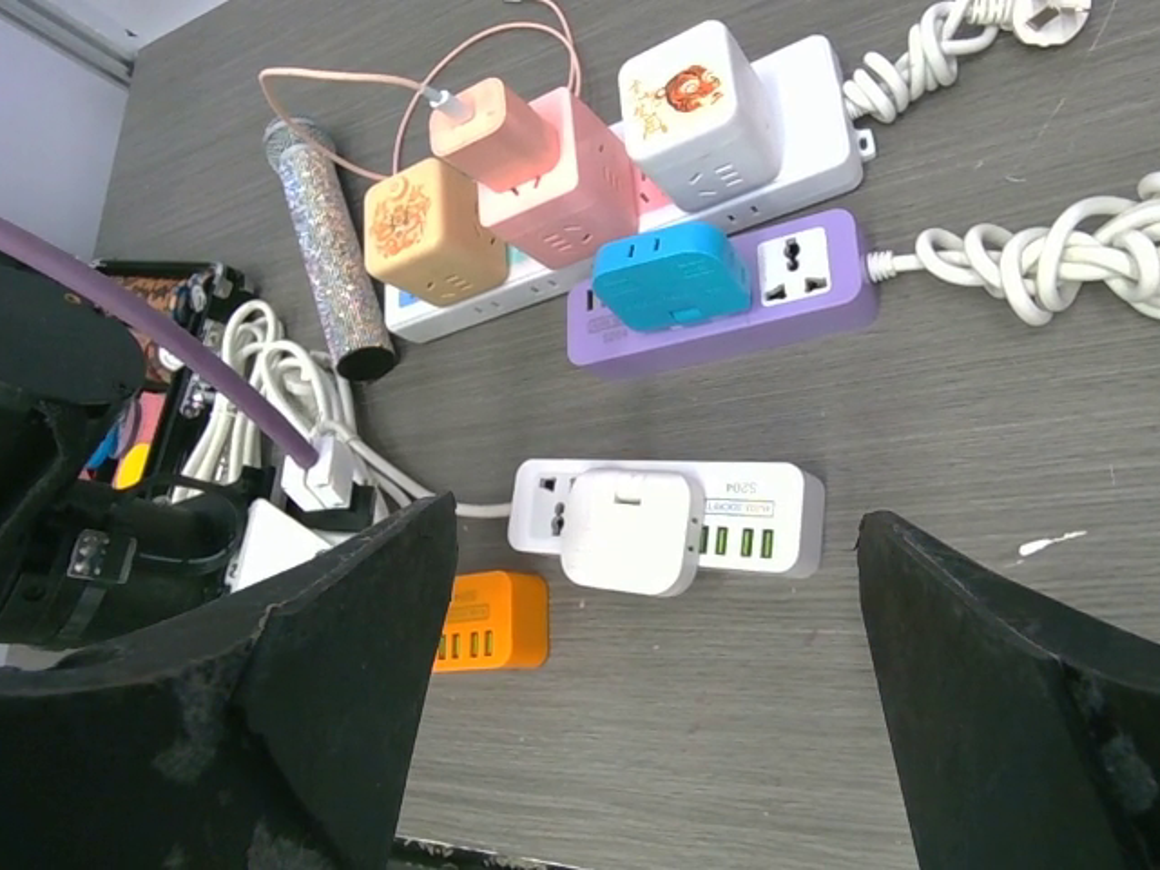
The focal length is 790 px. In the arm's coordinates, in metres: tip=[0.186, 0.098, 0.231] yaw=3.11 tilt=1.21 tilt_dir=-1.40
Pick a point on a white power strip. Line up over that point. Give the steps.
White power strip: at (827, 149)
Going straight down, the gripper lands at: (908, 601)
Error right in the image ≈ -0.014 m
Error up in the image ≈ 0.210 m
Image right, in the arm's axes = (cos(yaw), sin(yaw)) = (cos(3.11), sin(3.11)) = (-1.000, 0.032)
Image up, in the arm's axes = (-sin(yaw), cos(yaw)) = (-0.032, -1.000)
Move = error right * image right + error up * image up = -0.014 * (-1.000, 0.032) + 0.210 * (-0.032, -1.000) = (0.007, -0.210) m
Goal = tip + move = (0.186, 0.098) + (0.007, -0.210) = (0.193, -0.112) m
Length of the move = sqrt(0.007^2 + (-0.210)^2) = 0.210 m
Already lined up (within 0.02 m)? 0.210 >= 0.02, so no
